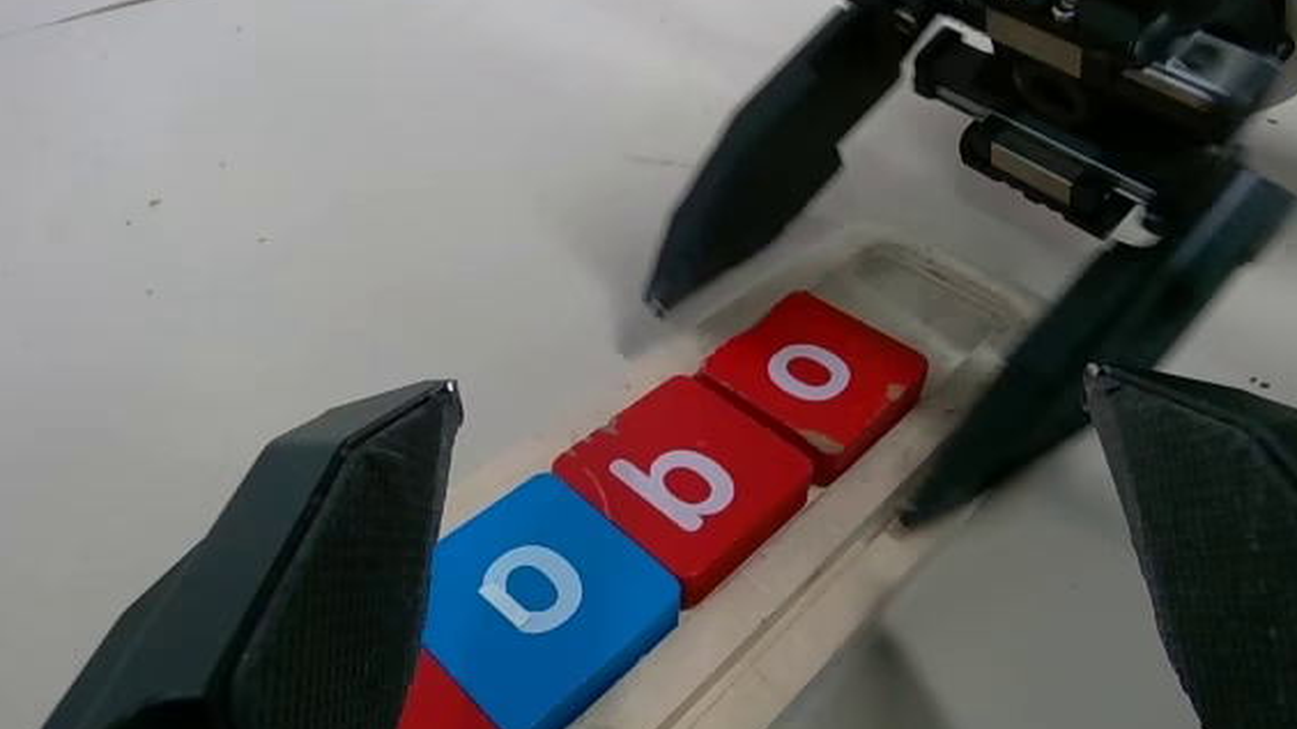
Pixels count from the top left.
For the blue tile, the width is 30 mm.
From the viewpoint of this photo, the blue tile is 123 mm away.
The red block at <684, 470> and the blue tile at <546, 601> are 30 mm apart.
